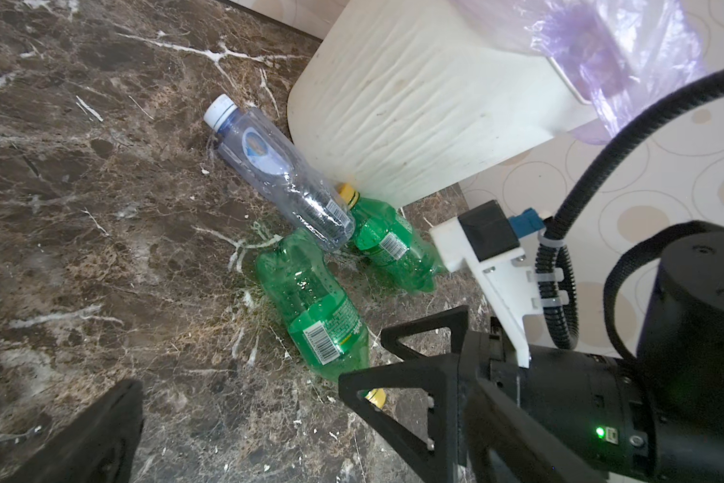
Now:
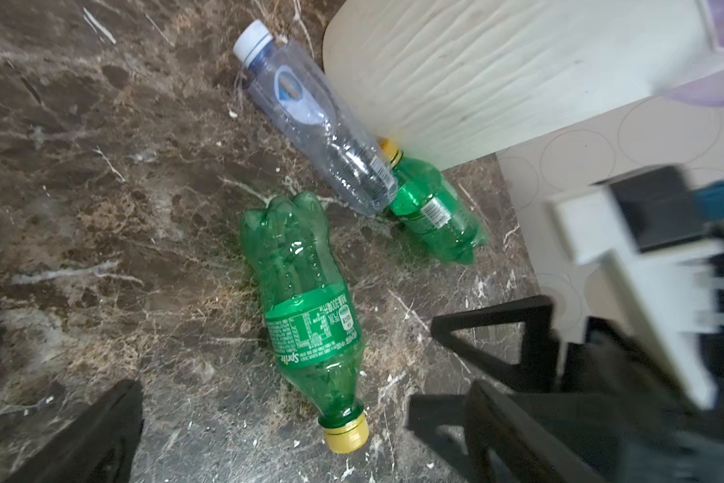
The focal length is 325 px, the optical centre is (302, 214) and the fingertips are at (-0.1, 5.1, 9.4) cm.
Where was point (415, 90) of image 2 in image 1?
[361, 142]
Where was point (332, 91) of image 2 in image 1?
[290, 147]
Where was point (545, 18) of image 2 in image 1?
[451, 83]
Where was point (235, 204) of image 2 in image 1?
[207, 249]
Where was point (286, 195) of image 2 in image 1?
[255, 238]
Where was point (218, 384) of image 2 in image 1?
[191, 412]
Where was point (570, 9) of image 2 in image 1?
[467, 77]
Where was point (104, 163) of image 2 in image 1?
[91, 221]
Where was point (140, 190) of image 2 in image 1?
[122, 242]
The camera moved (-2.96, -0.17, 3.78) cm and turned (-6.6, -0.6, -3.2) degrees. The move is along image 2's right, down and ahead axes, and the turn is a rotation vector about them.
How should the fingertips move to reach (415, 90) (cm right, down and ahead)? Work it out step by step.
In image 1: (361, 142)
Lens distortion: small
With the camera's turn undone = (361, 142) rotated by (6.6, 0.6, 3.2) degrees = (372, 105)
Disparity in x = 372 - 415 = -43 px
Pixels from centre = 372 - 302 = 70 px
Depth = (focal length · move right - pixels from centre · move ahead) / disparity = (325 · (-2.96) - 70 · 3.78) / (-43) = (-962 - 264.6) / (-43) = -1226.6 / (-43) = 28.5 cm
Right of the camera ≈ 10.0 cm
Down from the camera ≈ -10.2 cm
Offset = (right, down, depth) - fingertips = (10.0, -10.2, 28.5) - (-0.1, 5.1, 9.4) = (10.1, -15.3, 19.1) cm
Is that point where the fingertips would close? no
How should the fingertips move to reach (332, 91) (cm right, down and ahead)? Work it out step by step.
In image 1: (290, 147)
Lens distortion: small
With the camera's turn undone = (290, 147) rotated by (6.6, 0.6, 3.2) degrees = (298, 106)
Disparity in x = 298 - 332 = -34 px
Pixels from centre = 298 - 302 = -4 px
Depth = (focal length · move right - pixels from centre · move ahead) / disparity = (325 · (-2.96) - (-4) · 3.78) / (-34) = (-962 - (-15.12)) / (-34) = -946.88 / (-34) = 27.8 cm
Right of the camera ≈ 2.6 cm
Down from the camera ≈ -9.9 cm
Offset = (right, down, depth) - fingertips = (2.6, -9.9, 27.8) - (-0.1, 5.1, 9.4) = (2.7, -15.0, 18.4) cm
Is that point where the fingertips would close? no
